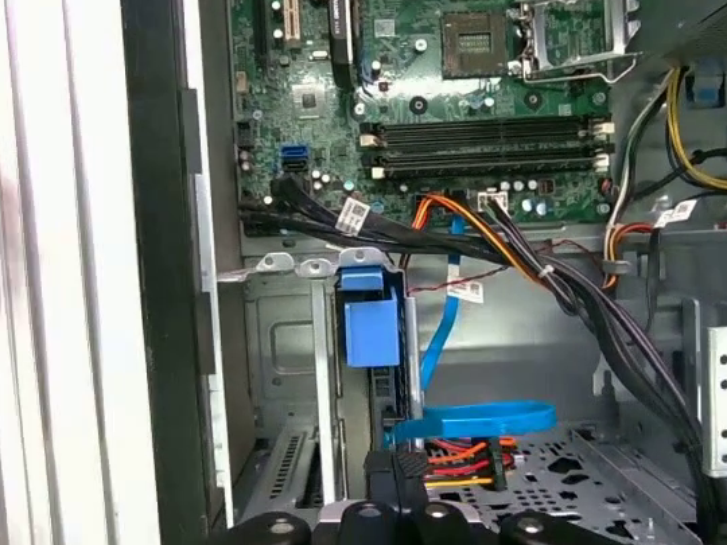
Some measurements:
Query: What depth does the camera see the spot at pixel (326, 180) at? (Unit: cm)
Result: 34.3 centimeters
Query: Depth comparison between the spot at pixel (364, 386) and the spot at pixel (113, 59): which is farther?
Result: the spot at pixel (113, 59)
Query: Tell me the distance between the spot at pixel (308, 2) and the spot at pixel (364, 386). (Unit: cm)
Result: 25.6 centimeters
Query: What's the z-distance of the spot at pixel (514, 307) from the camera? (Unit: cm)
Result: 37.4 centimeters
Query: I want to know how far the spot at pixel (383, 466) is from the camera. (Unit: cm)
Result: 15.3 centimeters
